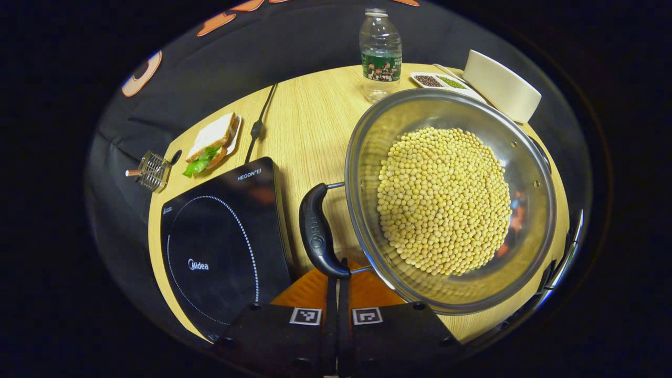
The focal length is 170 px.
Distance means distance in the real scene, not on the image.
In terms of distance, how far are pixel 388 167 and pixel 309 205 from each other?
0.323 ft

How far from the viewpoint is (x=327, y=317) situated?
0.205ft

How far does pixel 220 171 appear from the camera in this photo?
0.23 meters

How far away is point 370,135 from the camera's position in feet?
0.46

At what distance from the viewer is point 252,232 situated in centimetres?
13.0

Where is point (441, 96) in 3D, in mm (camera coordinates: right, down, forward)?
(125, -127, 136)

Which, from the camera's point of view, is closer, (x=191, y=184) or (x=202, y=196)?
(x=202, y=196)

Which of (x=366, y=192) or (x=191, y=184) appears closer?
(x=366, y=192)

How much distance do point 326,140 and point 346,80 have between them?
206 millimetres

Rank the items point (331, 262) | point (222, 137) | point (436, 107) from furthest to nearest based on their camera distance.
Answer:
point (222, 137) → point (436, 107) → point (331, 262)

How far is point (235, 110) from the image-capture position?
1.019ft

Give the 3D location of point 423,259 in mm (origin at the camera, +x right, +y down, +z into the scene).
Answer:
(83, 71, 130)

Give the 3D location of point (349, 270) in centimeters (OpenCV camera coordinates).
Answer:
(1.0, 6.2, 10.7)

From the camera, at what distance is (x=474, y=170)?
0.487 feet

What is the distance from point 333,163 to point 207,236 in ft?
0.57

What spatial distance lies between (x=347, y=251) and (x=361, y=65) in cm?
46.9

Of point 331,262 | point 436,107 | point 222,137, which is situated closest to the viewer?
point 331,262

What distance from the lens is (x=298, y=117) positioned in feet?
0.80

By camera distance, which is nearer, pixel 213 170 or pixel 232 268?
pixel 232 268

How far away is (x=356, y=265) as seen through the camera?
121mm

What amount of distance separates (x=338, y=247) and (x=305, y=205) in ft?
0.22

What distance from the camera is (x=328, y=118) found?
0.756 feet

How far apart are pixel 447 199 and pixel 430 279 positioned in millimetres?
92
